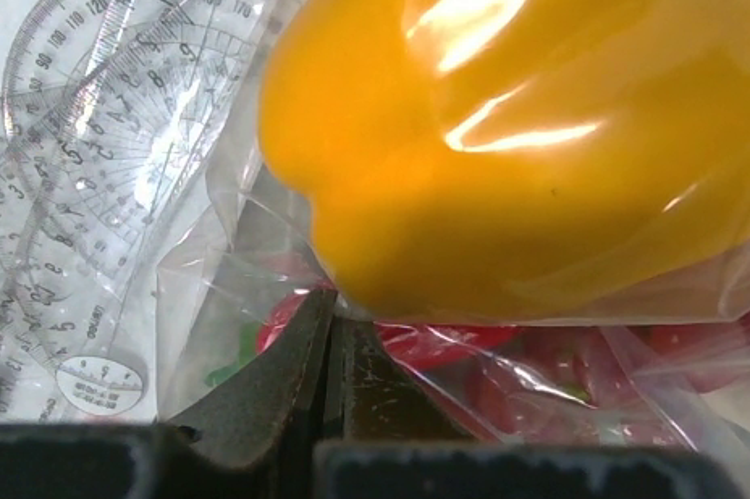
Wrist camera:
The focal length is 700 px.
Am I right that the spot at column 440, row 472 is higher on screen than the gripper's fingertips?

No

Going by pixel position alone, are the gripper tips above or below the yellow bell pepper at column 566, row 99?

Below

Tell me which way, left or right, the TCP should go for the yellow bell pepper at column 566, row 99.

Right

